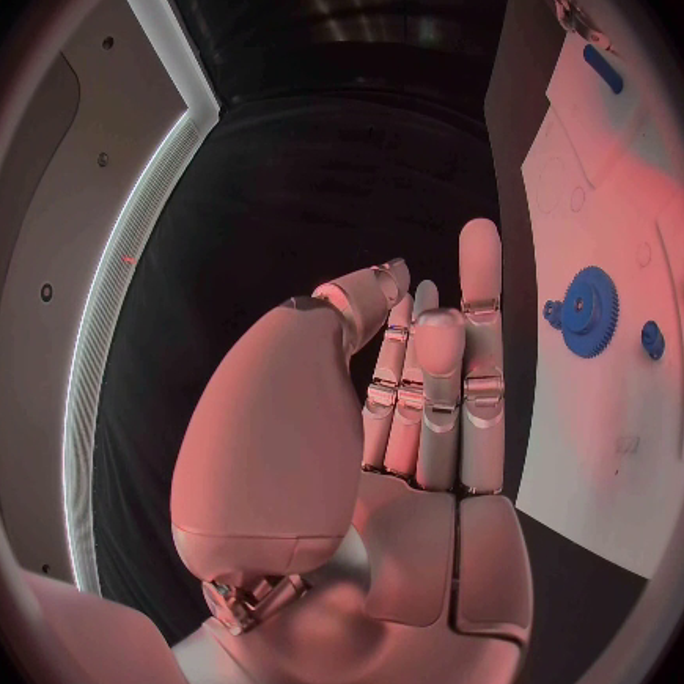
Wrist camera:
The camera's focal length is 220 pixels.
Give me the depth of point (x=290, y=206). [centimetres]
64.3 cm
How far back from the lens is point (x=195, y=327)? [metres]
0.637 m
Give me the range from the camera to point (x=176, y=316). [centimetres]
66.8 cm
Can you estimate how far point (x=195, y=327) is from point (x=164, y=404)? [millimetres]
268 mm
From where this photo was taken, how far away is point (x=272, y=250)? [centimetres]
62.1 cm
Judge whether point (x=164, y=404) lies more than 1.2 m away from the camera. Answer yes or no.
no
